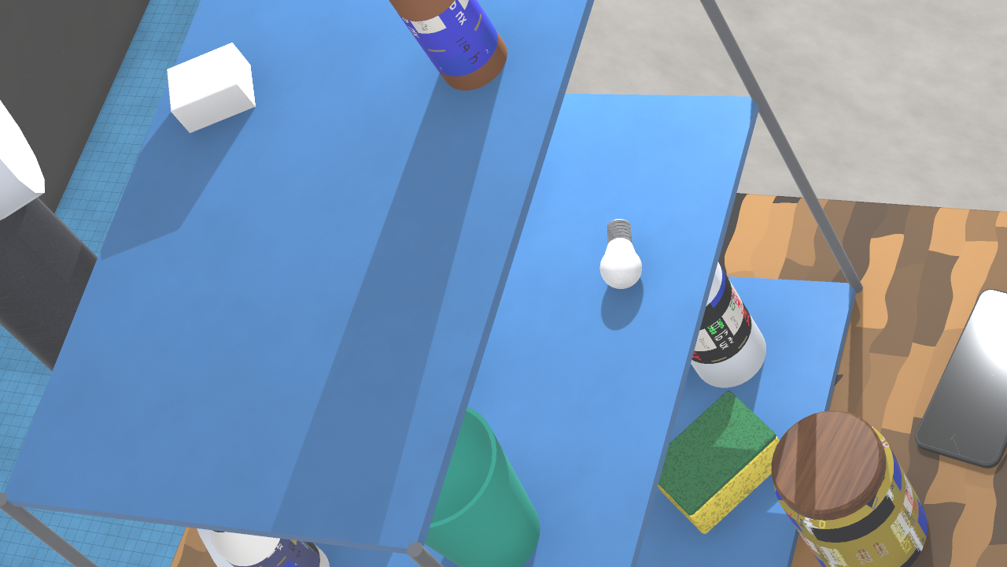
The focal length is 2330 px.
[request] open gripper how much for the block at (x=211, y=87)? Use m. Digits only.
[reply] 0.05
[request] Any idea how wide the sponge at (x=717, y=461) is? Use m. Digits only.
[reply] 0.09
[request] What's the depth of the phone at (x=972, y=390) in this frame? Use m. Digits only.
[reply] 1.76
